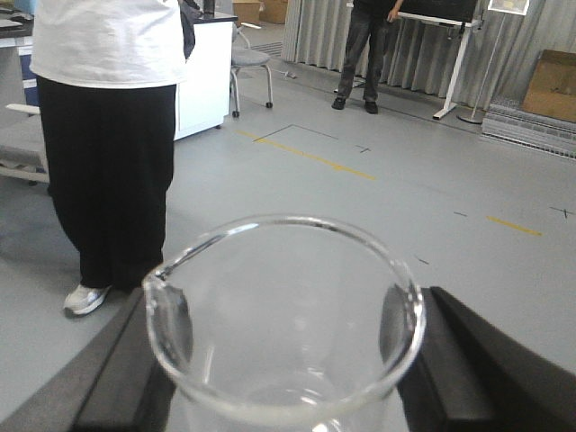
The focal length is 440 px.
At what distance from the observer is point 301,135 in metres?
3.376

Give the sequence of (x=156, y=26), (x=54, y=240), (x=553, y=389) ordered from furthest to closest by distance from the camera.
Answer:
(x=54, y=240) → (x=156, y=26) → (x=553, y=389)

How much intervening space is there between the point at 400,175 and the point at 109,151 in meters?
2.086

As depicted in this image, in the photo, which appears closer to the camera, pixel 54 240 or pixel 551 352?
pixel 551 352

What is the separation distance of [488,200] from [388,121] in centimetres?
141.2

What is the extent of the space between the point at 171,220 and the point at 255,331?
81.80 inches

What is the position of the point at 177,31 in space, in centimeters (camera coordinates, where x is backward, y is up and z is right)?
(-119.7, 45.5, -29.1)

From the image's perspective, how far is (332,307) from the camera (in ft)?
0.385

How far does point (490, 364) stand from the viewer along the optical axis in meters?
0.079

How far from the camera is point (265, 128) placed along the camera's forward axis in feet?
11.225

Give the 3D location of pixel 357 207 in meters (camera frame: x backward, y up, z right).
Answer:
(-2.456, -0.032, 0.394)

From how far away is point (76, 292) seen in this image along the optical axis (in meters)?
1.528

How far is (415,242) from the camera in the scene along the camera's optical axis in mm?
2198

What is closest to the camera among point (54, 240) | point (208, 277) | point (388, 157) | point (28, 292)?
point (208, 277)

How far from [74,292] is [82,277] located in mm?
57

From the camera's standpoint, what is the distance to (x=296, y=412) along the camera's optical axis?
0.267ft

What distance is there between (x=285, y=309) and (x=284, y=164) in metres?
2.747

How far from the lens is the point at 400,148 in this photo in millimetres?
3365

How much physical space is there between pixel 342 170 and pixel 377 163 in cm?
32.2

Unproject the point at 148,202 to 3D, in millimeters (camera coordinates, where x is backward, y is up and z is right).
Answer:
(-1347, -1, -418)

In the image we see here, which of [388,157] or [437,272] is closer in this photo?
[437,272]

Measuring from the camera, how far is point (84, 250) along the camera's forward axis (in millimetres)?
1437

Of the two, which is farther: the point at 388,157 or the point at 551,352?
the point at 388,157
